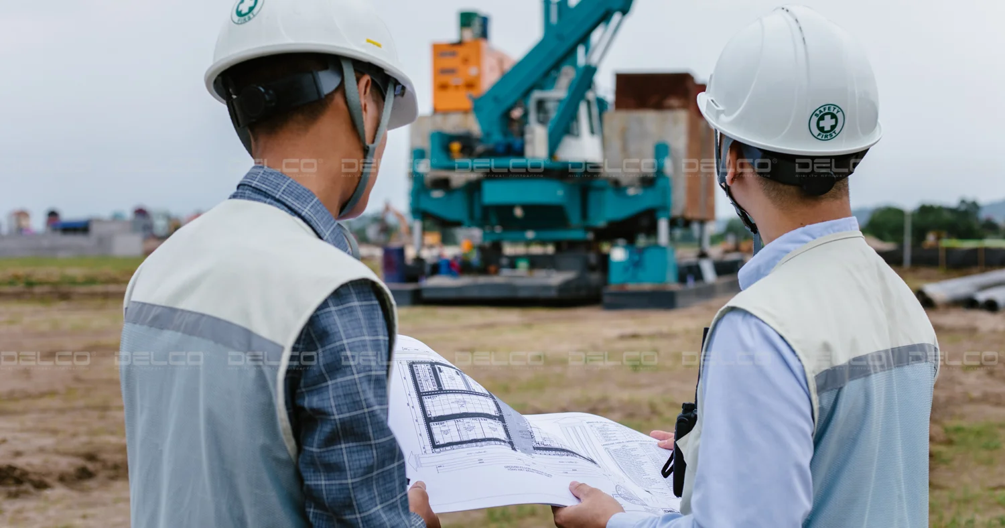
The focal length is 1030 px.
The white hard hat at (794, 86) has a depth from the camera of 183.1 cm.
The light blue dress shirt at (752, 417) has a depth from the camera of 161.3 cm.
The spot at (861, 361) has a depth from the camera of 167.0 cm.
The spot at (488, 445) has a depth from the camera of 207.6 cm.
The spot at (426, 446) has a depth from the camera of 204.7 cm.
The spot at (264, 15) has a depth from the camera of 182.1 cm.
